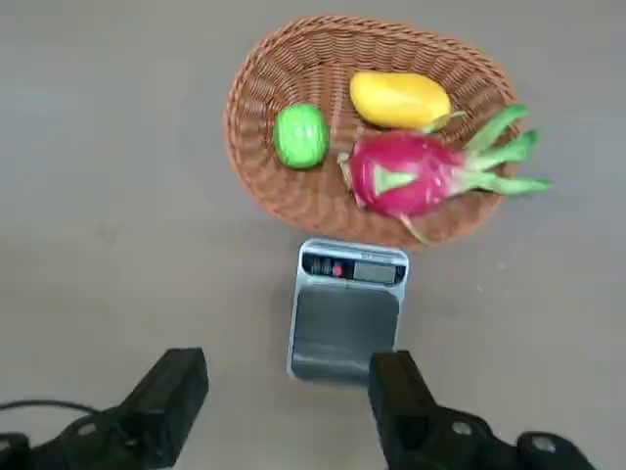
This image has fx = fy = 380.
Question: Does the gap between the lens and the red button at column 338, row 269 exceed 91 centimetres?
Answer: no

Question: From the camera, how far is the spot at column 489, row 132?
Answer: 41.2 centimetres

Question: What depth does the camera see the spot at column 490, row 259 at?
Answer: 52.0 centimetres

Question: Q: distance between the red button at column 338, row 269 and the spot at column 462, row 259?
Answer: 17.2 centimetres

